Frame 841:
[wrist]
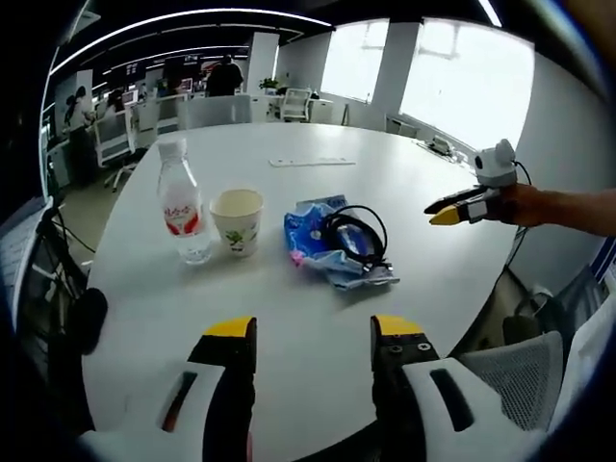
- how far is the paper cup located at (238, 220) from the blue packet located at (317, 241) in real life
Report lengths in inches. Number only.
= 5.1
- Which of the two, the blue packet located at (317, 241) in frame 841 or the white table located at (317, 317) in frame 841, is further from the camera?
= blue packet
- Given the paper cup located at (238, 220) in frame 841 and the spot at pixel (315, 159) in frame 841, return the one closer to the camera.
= paper cup located at (238, 220) in frame 841
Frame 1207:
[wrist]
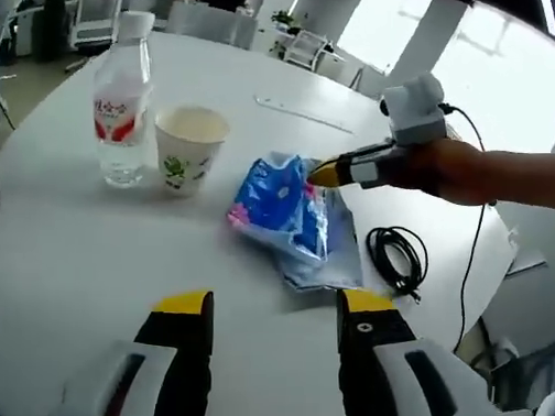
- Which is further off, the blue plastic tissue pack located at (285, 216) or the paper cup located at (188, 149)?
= blue plastic tissue pack
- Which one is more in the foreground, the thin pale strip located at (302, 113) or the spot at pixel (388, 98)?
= spot at pixel (388, 98)
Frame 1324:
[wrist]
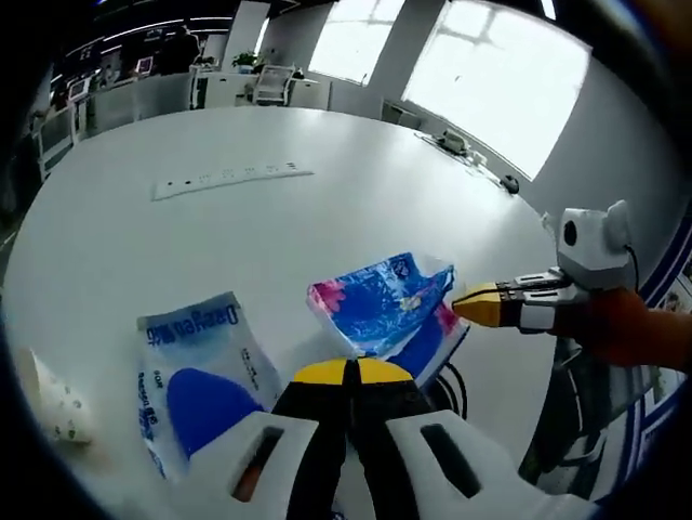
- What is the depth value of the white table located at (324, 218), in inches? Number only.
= 12.5
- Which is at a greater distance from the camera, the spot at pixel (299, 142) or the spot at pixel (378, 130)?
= spot at pixel (378, 130)
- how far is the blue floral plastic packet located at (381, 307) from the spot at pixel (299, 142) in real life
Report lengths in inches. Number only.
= 19.3
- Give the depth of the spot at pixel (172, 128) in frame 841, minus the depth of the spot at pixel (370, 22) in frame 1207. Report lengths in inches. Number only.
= -48.7
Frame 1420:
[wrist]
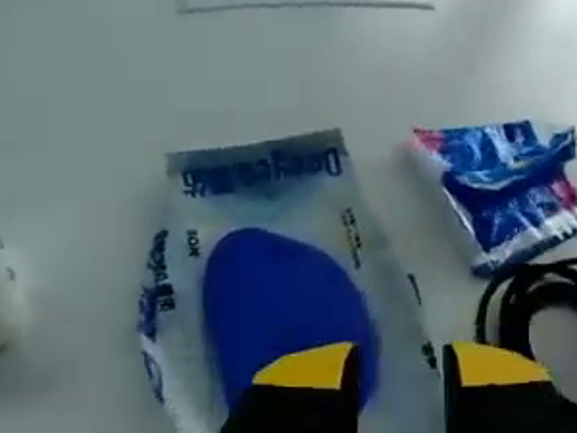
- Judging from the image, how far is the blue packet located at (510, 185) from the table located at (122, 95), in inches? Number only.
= 10.7
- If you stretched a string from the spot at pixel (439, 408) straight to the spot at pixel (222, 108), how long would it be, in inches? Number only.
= 8.7
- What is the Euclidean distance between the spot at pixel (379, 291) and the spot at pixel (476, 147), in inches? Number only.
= 5.5
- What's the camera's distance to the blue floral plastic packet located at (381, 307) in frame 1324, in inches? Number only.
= 6.4
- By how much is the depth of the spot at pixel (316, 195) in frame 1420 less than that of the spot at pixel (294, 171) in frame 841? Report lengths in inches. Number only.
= 12.3
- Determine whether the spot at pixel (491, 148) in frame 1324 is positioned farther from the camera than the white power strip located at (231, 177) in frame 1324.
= yes
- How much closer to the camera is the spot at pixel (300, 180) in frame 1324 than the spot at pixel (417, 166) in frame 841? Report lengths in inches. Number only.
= 18.0
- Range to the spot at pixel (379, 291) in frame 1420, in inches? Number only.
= 7.5
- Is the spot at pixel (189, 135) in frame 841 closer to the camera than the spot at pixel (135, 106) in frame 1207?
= no
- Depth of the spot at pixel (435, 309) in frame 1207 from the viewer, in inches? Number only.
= 10.9
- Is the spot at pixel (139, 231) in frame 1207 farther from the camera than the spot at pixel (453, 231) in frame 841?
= no
